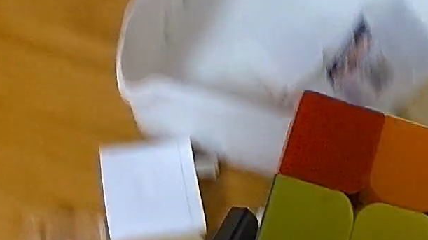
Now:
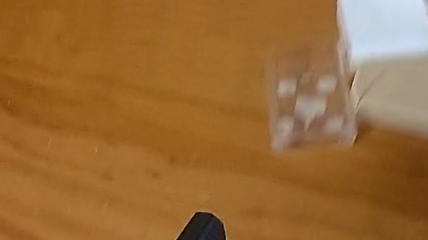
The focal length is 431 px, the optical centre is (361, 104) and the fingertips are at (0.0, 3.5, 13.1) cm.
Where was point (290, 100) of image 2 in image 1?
out of view
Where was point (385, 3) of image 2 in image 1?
[148, 169]
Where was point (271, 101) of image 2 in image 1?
out of view
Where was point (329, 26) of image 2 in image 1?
[94, 184]
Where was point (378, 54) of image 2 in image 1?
[137, 233]
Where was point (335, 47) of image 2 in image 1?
[98, 215]
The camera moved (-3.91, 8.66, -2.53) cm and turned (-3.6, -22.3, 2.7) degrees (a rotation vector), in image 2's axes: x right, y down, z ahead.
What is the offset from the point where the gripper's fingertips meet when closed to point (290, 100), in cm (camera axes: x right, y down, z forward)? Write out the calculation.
Match in image 1: out of view, so can't triangulate
Depth by eye ≈ 26.5 cm
Right of the camera = (x - centre x) · depth / focal length = (290 - 361) · 26.5 / 431 = -4.4 cm
Down from the camera = (y - centre y) · depth / focal length = (100 - 104) · 26.5 / 431 = -0.2 cm
Offset = (right, down, depth) - fingertips = (-4.4, -0.2, 26.5) - (0.0, 3.5, 13.1) = (-4.4, -3.7, 13.4) cm
Between the fingers? no
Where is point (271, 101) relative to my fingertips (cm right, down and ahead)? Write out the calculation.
Match in image 1: out of view, so can't triangulate
Depth by eye ≈ 26.3 cm
Right of the camera = (x - centre x) · depth / focal length = (271 - 361) · 26.3 / 431 = -5.5 cm
Down from the camera = (y - centre y) · depth / focal length = (101 - 104) · 26.3 / 431 = -0.2 cm
Offset = (right, down, depth) - fingertips = (-5.5, -0.2, 26.3) - (0.0, 3.5, 13.1) = (-5.5, -3.7, 13.2) cm
Between the fingers? no
